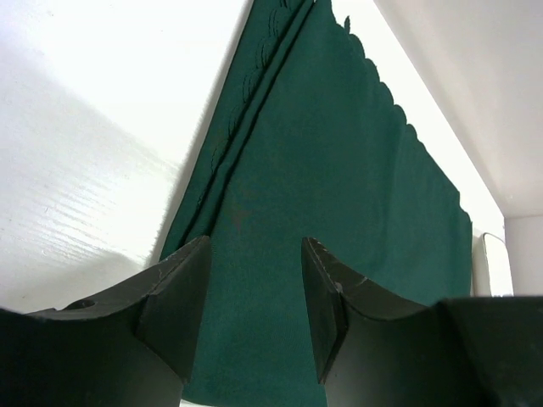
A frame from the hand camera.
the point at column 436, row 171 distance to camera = 48 centimetres
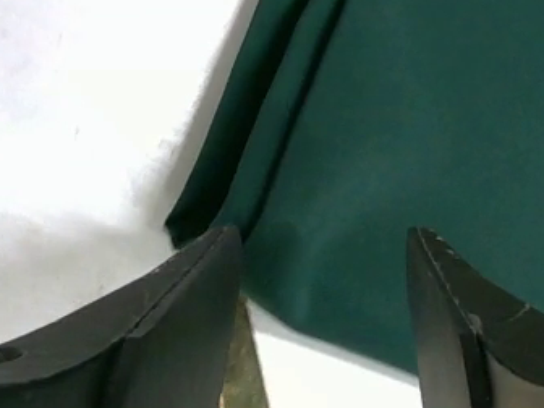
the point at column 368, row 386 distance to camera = 23 centimetres
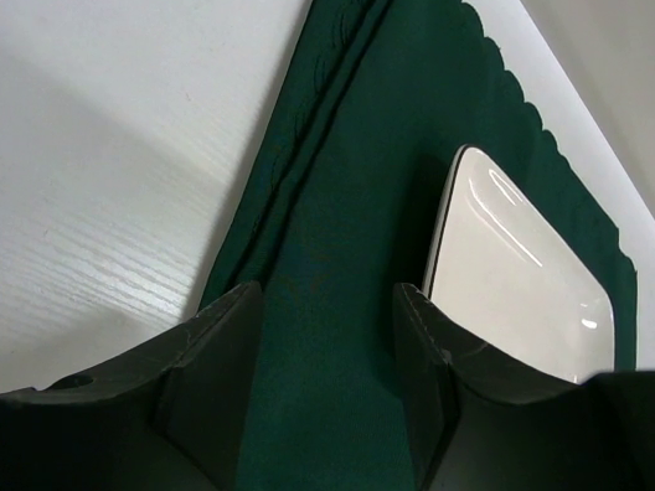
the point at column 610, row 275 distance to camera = 50 centimetres
